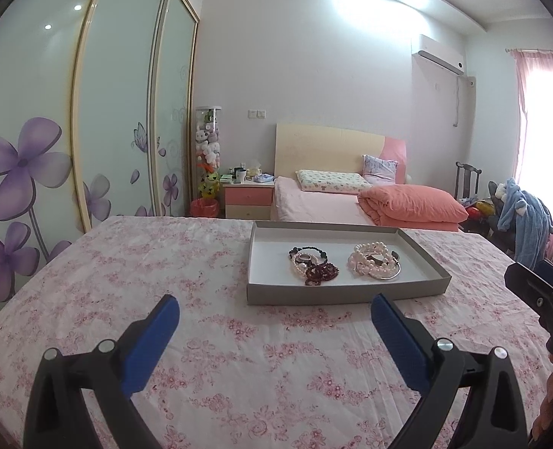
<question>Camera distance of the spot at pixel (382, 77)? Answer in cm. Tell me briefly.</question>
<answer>202.2 centimeters or so.</answer>
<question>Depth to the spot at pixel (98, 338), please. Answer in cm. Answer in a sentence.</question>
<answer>I'd estimate 18.9 centimeters.</answer>
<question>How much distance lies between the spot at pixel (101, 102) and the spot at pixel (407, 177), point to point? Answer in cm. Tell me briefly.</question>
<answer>About 283.8 centimeters.</answer>
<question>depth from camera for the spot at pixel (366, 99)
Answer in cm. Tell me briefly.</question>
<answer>Roughly 212.2 centimeters.</answer>
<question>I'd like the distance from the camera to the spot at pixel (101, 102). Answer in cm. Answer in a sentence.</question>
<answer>The camera is 76.7 centimeters from the spot at pixel (101, 102).</answer>
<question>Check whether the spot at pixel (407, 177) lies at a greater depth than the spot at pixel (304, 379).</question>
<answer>yes</answer>
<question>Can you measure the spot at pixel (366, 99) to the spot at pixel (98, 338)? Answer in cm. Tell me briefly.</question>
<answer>Somewhere around 271.2 centimeters.</answer>
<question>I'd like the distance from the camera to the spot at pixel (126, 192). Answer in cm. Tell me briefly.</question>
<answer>114.7 centimeters.</answer>
